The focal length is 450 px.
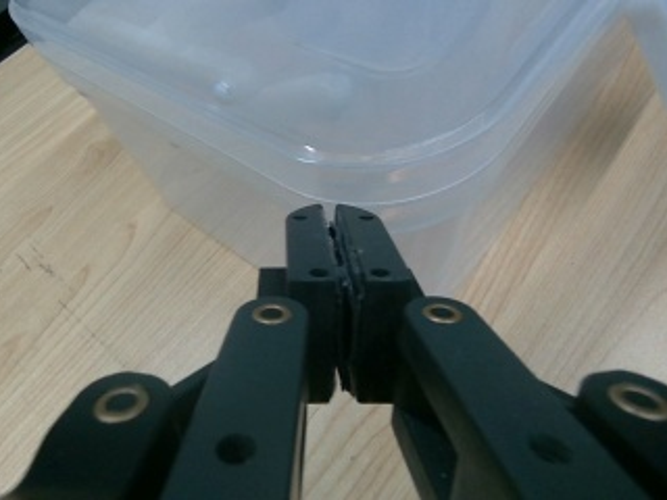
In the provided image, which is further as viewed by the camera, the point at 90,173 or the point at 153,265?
the point at 90,173

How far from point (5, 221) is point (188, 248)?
0.126m

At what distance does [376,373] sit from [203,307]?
0.138 metres

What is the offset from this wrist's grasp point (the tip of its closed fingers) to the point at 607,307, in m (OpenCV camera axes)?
(0.107, 0.021, 0.074)

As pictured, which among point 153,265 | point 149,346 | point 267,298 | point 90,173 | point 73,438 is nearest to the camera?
point 73,438

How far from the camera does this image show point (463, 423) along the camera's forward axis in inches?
2.26

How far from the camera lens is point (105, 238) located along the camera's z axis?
9.33 inches

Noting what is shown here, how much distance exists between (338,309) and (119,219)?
19.8cm

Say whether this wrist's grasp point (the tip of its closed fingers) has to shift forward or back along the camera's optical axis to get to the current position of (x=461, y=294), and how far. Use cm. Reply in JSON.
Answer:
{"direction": "forward", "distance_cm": 8.4}

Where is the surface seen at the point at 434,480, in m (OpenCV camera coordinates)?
(0.015, 0.035, 0.070)

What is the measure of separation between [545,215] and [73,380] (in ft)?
0.743

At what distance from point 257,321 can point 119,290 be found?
0.172 meters

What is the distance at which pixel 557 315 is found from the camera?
0.613 feet

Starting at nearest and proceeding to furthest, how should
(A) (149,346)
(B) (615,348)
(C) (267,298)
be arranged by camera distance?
1. (C) (267,298)
2. (B) (615,348)
3. (A) (149,346)

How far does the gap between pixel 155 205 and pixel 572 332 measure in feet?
0.687

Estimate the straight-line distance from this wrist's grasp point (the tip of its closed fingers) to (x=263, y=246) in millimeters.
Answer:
88

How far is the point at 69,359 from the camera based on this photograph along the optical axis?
20.1cm

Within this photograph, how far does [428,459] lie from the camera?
0.073 m

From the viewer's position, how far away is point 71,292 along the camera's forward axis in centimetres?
22.1

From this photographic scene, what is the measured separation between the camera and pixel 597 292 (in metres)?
0.190

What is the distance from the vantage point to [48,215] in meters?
0.252

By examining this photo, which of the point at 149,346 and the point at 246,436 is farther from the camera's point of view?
the point at 149,346

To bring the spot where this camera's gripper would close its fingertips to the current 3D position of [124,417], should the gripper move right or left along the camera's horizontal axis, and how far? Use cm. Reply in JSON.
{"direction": "left", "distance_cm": 2.7}

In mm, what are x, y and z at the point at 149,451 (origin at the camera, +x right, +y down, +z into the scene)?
(-21, 23, 51)

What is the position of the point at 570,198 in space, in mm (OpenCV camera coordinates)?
(107, -23, 215)

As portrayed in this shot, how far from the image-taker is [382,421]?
17.3cm

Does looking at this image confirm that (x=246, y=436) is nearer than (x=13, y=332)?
Yes
